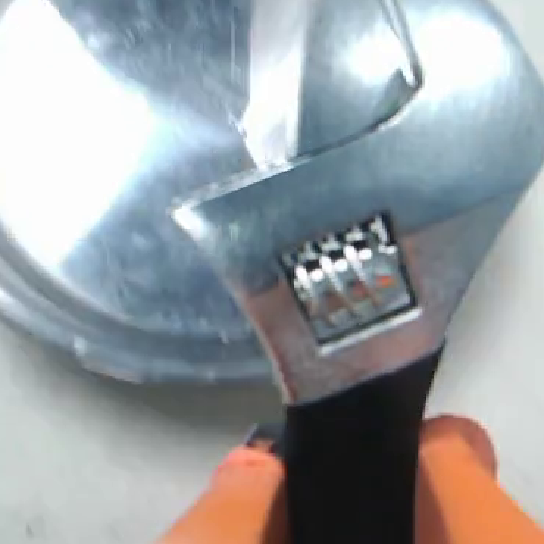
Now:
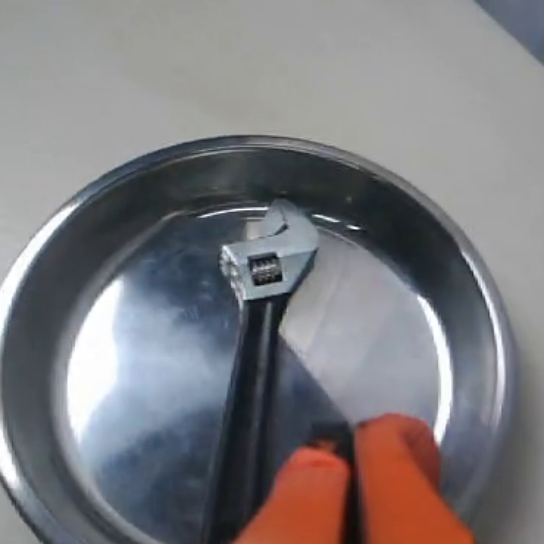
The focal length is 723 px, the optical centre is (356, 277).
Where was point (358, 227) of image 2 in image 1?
hidden
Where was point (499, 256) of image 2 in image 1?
hidden
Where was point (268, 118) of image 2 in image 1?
out of view
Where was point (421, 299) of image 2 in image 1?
hidden
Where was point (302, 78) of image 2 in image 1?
out of view
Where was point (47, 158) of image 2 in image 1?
out of view
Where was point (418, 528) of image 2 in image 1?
on the gripper
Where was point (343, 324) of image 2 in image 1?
hidden
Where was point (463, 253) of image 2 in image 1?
hidden
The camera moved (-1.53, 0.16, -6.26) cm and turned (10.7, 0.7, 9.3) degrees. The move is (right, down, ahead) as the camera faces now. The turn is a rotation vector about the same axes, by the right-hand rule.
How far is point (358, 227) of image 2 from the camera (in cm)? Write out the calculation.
Same point in image 1: hidden, so can't triangulate
Depth ~ 38.8 cm
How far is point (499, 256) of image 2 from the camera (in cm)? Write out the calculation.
Same point in image 1: hidden, so can't triangulate
Depth ~ 41.7 cm
